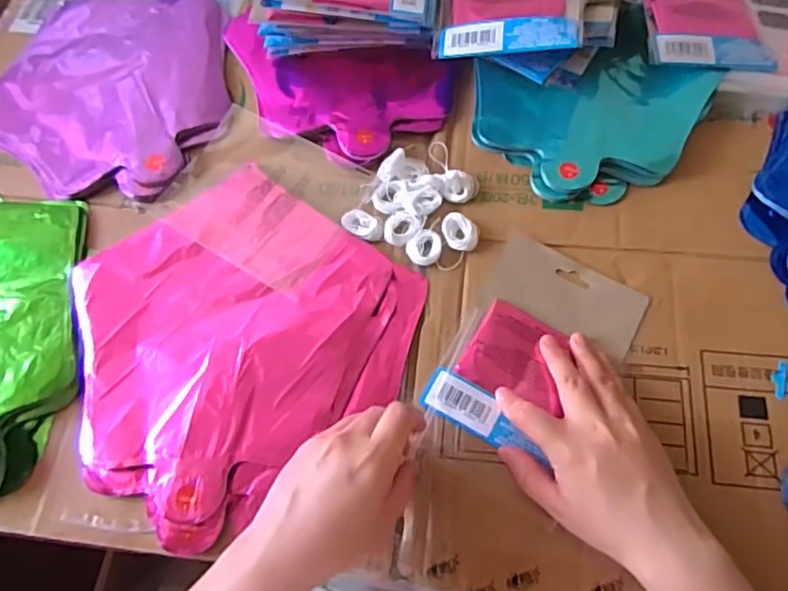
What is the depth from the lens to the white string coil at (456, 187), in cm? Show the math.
Edges: (440, 186), (478, 186)
Actual size across the view ≈ 3.1 cm
Size in pixels = 478 − 440 = 38 px
Focal length ≈ 580 px
Distance from the camera = focal length × actual size / size in pixels = 580 × 3.1 / 38 = 47.3 cm
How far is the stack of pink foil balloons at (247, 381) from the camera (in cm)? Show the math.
Edges: (93, 491), (379, 250)
Actual size across the view ≈ 27.3 cm
Size in pixels = √((379 − 93)² + (491 − 250)²) = 374 px
Distance from the camera = focal length × actual size / size in pixels = 580 × 27.3 / 374 = 42.3 cm
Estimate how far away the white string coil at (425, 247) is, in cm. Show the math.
Edges: (424, 228), (424, 267)
Actual size across the view ≈ 3.1 cm
Size in pixels = 267 − 228 = 39 px
Distance from the camera = focal length × actual size / size in pixels = 580 × 3.1 / 39 = 46.1 cm
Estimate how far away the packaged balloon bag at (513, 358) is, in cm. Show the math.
Edges: (584, 266), (484, 442)
Actual size across the view ≈ 14.8 cm
Size in pixels = √((584 − 484)² + (442 − 266)²) = 202 px
Distance from the camera = focal length × actual size / size in pixels = 580 × 14.8 / 202 = 42.5 cm
